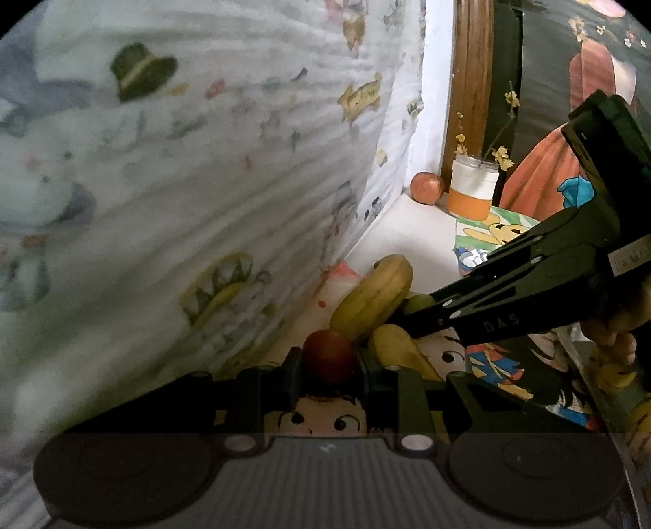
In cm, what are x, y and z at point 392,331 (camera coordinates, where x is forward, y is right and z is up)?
(18.3, 4.0, -3.0)

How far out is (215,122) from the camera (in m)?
0.072

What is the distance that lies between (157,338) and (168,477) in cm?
4.2

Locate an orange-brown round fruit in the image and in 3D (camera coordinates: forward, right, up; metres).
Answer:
(427,187), at (0.496, 0.176, 0.167)

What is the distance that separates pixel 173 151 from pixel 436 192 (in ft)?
1.656

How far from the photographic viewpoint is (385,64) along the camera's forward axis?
17.5cm

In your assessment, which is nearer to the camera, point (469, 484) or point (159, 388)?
point (469, 484)

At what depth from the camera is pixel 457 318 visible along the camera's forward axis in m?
0.143

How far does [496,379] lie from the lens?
18.1 cm

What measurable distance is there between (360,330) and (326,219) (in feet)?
0.239

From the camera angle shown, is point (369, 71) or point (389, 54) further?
point (389, 54)

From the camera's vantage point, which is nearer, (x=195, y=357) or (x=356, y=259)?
(x=195, y=357)

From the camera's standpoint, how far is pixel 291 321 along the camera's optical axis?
0.598ft

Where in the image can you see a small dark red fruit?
[328,350]

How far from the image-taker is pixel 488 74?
40.8 cm

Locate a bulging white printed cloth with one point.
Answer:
(204, 183)

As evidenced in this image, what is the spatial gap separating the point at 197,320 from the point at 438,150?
0.579 m

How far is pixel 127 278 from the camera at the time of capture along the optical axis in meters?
0.062

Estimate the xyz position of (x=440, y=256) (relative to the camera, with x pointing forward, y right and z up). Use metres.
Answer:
(0.342, 0.133, 0.031)

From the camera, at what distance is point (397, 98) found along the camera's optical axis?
0.869 ft
